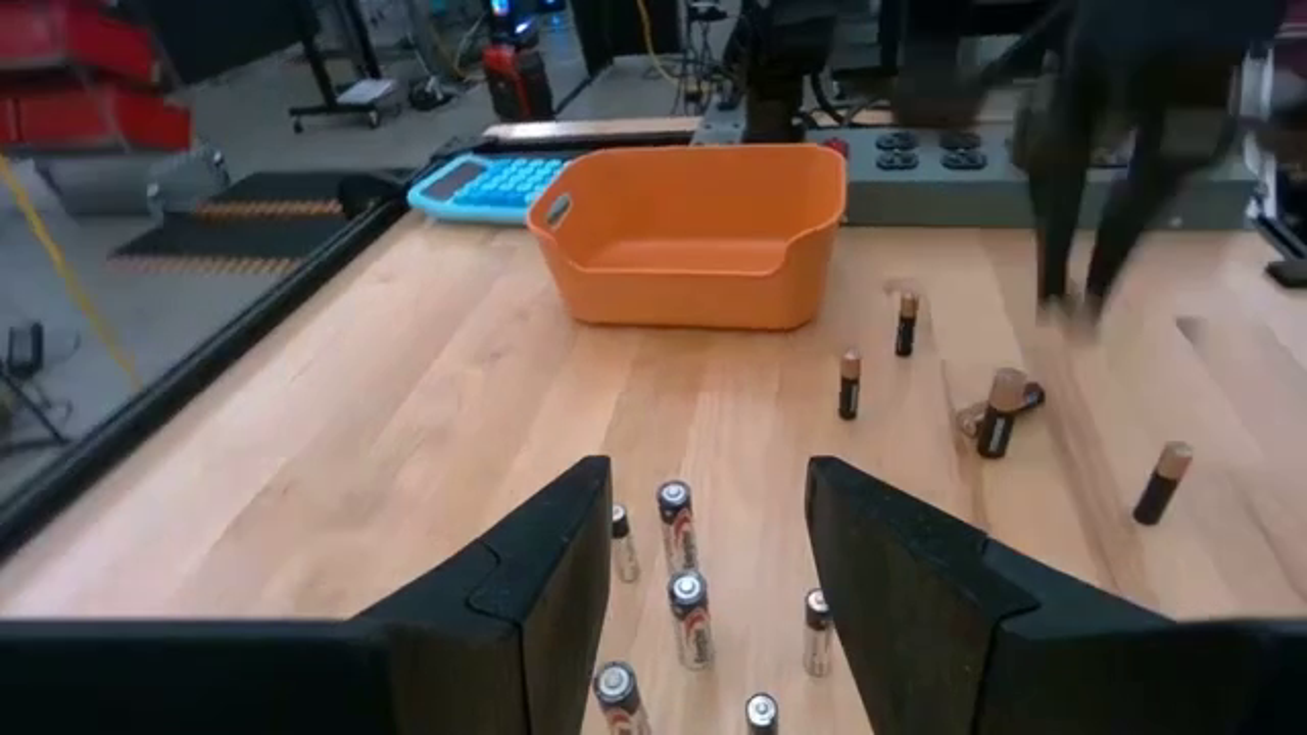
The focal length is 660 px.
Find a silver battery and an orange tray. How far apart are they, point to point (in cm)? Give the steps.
Silver battery: pixel (813, 660), depth ≈ 25.8 cm
Orange tray: pixel (683, 231), depth ≈ 53.6 cm
Gap across the image ≈ 23.1 cm
Depth gap = 53.6 - 25.8 = 27.8 cm
Straight-line distance = √(gap across the image² + depth gap²) = √(23.1² + 27.8²) = 36.1 cm
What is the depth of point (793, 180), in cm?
49.1
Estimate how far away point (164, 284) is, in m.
2.52
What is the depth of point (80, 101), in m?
2.86
